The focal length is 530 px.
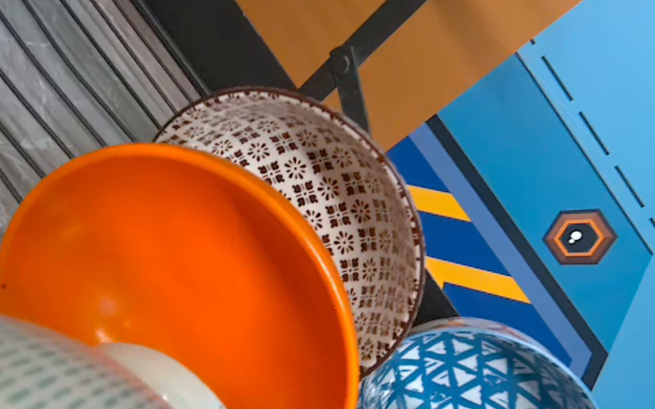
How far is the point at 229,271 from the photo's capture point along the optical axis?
0.154 meters

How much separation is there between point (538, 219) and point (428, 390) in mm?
188

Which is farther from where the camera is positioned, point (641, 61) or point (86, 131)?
point (641, 61)

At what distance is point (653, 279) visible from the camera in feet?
1.356

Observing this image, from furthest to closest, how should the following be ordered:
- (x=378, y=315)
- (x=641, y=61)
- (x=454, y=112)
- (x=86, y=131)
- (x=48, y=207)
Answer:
(x=454, y=112)
(x=641, y=61)
(x=86, y=131)
(x=378, y=315)
(x=48, y=207)

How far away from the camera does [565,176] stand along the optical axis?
0.405 m

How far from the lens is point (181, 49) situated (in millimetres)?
292

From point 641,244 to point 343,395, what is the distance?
0.343 m

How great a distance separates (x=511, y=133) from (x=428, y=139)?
0.058 metres

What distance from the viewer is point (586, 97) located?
0.383 meters

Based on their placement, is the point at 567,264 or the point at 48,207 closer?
the point at 48,207

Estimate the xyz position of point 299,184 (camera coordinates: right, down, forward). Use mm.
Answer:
(-12, -7, 206)

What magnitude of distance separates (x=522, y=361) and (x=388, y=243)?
4.59 inches

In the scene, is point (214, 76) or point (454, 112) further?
point (454, 112)

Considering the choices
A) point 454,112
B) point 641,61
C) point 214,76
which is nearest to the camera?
point 214,76

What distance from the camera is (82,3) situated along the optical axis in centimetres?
29.2

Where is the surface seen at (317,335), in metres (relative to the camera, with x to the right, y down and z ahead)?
(-0.004, 0.035, 0.150)

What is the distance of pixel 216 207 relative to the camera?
0.479ft

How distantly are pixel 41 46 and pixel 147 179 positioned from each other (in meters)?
0.161

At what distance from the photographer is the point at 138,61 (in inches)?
11.62

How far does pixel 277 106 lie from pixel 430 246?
0.294 meters

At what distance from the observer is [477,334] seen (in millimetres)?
271

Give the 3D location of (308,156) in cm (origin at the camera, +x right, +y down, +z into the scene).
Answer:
(-0.8, -1.6, 20.0)
